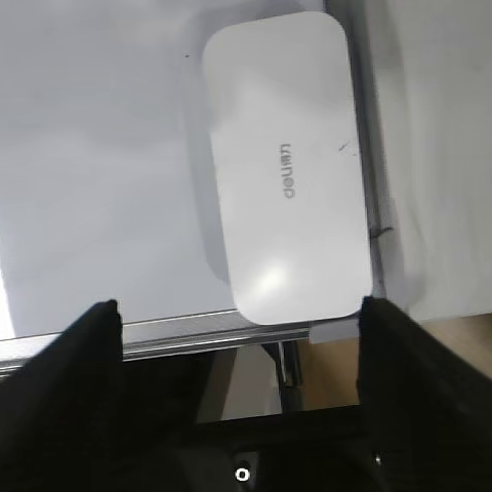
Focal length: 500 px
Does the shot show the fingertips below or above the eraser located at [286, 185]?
below
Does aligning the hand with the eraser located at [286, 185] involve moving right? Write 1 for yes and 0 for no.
1
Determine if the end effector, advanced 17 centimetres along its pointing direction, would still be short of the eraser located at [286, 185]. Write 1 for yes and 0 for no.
0
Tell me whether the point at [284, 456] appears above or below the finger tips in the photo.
below
